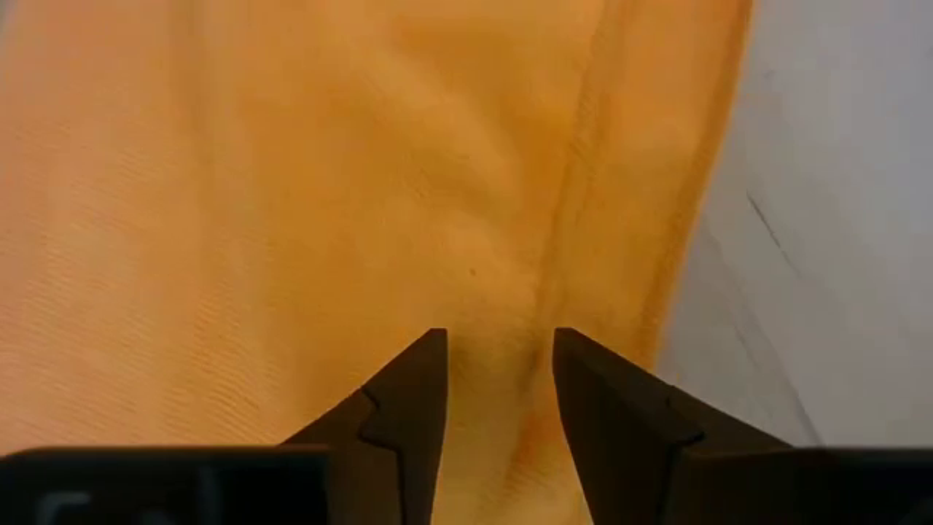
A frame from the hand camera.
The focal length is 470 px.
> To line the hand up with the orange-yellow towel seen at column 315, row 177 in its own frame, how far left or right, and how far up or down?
0.053 metres left, 0.032 metres up.
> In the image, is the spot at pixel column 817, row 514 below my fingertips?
Yes.
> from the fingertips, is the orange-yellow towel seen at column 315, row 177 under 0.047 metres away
No.
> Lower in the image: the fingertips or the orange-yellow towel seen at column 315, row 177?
The fingertips.
